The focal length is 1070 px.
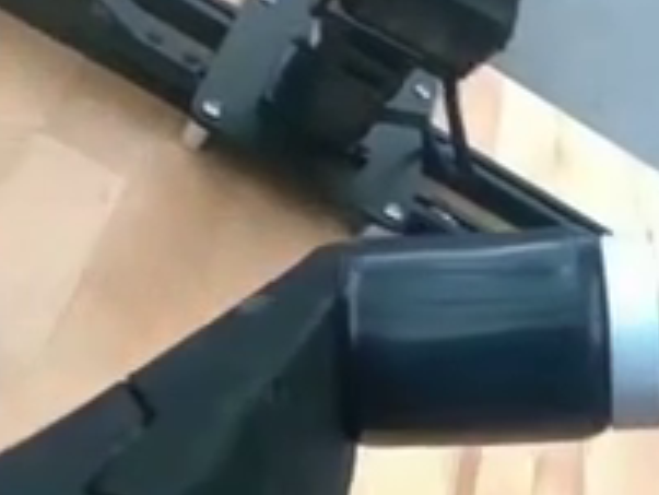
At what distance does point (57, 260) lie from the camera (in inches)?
18.61

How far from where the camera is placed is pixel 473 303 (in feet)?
0.311

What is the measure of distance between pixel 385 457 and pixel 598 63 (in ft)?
7.154

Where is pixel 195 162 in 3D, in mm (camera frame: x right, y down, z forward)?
(-65, -44, 543)

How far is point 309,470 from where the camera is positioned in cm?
9.2

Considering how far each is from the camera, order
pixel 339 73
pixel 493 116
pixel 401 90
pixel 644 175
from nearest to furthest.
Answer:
pixel 339 73
pixel 401 90
pixel 493 116
pixel 644 175

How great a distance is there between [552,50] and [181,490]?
97.79 inches

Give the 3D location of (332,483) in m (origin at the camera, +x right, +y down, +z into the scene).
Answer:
(0.001, 0.021, 0.101)

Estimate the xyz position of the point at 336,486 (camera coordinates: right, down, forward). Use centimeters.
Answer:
(0.1, 2.2, 10.2)

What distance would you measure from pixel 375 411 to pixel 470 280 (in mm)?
14

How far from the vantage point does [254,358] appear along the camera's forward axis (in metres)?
0.081

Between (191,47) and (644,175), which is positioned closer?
(191,47)

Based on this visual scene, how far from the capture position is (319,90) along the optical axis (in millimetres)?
537

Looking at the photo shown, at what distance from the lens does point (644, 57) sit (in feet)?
8.748

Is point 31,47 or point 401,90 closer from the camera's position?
point 31,47

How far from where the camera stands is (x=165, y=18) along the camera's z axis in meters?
0.587

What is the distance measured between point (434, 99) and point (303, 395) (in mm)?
522

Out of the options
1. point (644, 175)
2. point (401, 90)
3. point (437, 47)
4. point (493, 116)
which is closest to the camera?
point (437, 47)

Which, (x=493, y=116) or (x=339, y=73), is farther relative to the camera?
(x=493, y=116)

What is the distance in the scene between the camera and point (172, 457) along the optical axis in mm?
69

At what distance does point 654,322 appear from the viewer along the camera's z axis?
9.0 centimetres

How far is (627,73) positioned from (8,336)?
7.671 ft
